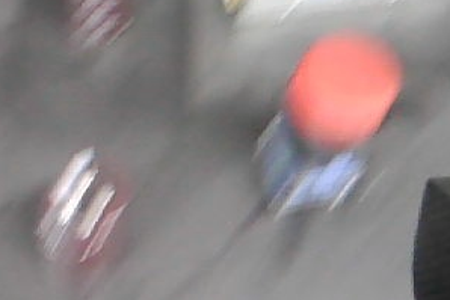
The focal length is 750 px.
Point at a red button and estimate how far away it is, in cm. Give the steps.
Location: (348, 80)
Edges: (298, 68), (387, 112)
Size in the image = √((387 − 298)² + (112 − 68)²) = 99 px
Physical size ≈ 3.8 cm
Depth = focal length × physical size / size in the image = 750 × 3.8 / 99 = 28.8 cm
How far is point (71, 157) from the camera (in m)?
0.357
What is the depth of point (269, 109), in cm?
38.0
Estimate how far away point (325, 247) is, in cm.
33.9
